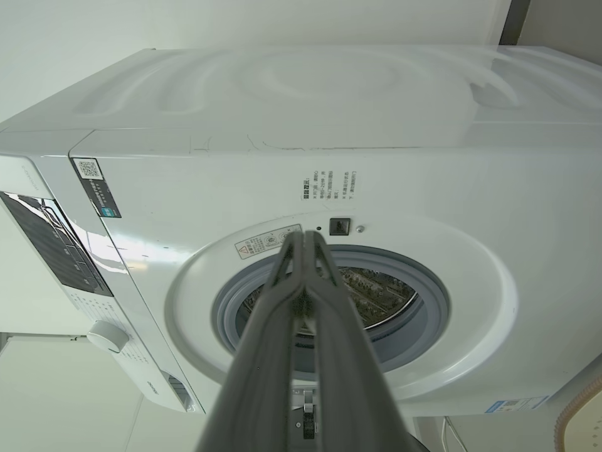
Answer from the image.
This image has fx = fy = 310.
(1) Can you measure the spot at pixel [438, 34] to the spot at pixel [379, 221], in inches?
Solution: 25.2 inches.
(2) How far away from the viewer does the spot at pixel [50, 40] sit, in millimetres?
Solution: 693 millimetres.
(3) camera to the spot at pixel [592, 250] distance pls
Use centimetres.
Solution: 34.1 centimetres.
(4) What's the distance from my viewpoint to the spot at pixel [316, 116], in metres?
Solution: 0.321 metres.
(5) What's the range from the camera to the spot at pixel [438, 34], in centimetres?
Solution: 72.1 centimetres.
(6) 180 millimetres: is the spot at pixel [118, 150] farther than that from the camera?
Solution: Yes.
